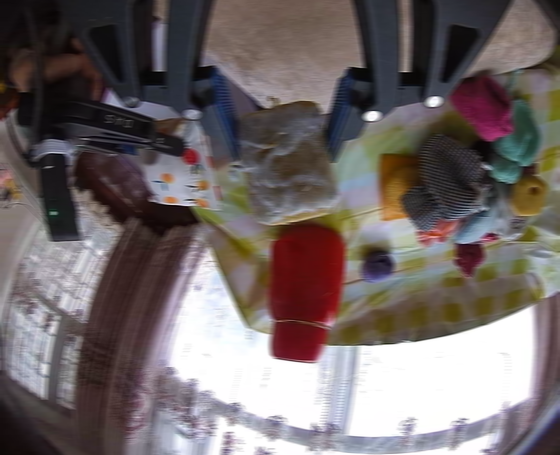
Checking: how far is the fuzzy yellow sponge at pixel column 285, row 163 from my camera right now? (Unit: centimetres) Approx. 10.8 cm.
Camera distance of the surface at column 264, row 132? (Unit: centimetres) Approx. 10.0 cm.
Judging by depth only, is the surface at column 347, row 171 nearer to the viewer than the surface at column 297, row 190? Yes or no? No.
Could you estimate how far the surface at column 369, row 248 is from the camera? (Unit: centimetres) Approx. 41.0 cm.
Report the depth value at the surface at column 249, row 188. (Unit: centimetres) Approx. 11.6 cm.
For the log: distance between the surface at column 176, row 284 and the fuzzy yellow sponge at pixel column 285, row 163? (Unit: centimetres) Approx. 127.1 cm.
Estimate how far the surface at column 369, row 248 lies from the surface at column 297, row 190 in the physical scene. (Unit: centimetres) Approx. 34.7 cm.
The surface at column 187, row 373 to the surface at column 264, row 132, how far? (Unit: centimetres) Approx. 129.6 cm.
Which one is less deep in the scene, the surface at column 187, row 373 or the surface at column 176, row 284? The surface at column 187, row 373.
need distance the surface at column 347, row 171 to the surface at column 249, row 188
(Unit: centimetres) Approx. 19.7 cm.
